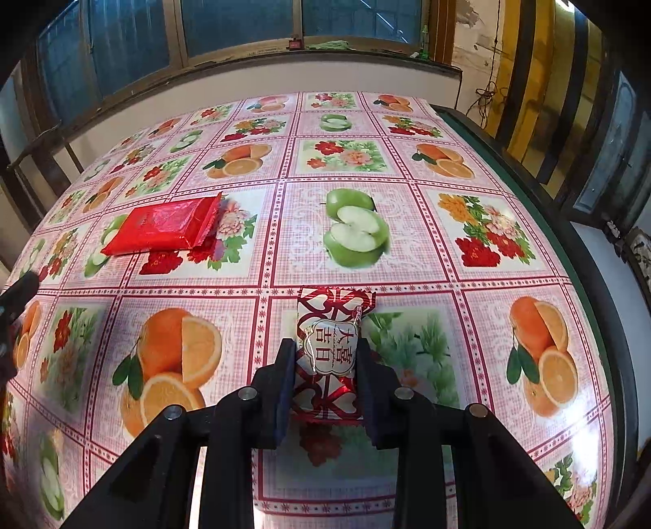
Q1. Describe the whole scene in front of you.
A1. A table is covered with a pink and white checked cloth printed with oranges, green apples and flowers. A plain red packet lies on the left, and a shiny red packet with a white pattern is between my two black gripper fingers. Behind the table are windows with wooden frames, a pale wall and some hanging wires.

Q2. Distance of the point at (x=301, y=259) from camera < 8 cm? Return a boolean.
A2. False

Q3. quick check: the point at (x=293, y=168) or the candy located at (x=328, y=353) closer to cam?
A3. The candy located at (x=328, y=353).

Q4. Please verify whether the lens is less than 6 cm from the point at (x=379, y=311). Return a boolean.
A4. False

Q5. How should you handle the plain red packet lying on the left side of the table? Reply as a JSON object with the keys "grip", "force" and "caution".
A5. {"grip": "pinch it across its narrow width, near the middle", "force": "gentle", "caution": "the wrapper looks thin and flexible, so avoid crushing or tearing it"}

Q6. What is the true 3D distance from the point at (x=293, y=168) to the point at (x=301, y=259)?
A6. 12.0 cm.

